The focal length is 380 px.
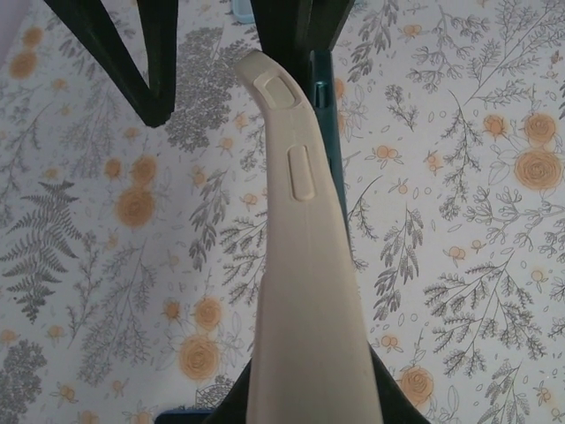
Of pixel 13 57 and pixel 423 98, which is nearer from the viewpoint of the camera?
pixel 423 98

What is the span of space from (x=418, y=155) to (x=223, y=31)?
26.5 centimetres

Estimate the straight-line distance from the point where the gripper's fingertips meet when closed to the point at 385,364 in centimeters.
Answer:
26.5

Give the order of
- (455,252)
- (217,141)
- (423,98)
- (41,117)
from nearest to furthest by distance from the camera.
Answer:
(455,252) < (423,98) < (217,141) < (41,117)

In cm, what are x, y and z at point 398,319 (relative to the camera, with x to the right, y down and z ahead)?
(10.3, 9.5, 33.2)

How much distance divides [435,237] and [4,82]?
0.55 meters

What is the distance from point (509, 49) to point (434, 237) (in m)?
0.20

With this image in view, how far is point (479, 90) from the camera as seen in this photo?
1.175 ft

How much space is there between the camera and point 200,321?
37.5 centimetres

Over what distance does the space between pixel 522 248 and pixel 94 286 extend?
42.0cm

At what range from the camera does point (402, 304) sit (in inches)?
13.17

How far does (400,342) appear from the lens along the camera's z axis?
0.33m

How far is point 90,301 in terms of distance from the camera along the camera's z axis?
40.9 cm

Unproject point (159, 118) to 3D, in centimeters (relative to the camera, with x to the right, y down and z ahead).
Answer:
(-6.0, -4.5, 19.0)

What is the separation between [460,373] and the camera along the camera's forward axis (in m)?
0.31

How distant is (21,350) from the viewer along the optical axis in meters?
0.42

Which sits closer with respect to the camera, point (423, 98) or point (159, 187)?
point (423, 98)

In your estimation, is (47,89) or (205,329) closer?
(205,329)

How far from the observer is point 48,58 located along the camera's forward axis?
0.50 meters

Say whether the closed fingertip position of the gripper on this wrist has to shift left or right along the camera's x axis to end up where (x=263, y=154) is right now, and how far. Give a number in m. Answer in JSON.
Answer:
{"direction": "left", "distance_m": 0.027}

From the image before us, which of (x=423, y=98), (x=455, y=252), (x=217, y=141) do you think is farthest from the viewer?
(x=217, y=141)

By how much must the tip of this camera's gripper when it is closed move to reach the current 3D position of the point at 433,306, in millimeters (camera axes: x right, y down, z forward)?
(125, 49, 233)

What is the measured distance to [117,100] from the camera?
458 mm

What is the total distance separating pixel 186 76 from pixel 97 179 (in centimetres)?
15.4

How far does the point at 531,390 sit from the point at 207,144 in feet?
1.23

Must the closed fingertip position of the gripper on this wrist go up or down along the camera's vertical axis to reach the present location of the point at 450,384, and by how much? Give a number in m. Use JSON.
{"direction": "down", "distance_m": 0.111}

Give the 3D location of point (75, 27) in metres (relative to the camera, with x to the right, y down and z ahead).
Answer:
(-0.081, -0.072, 0.153)
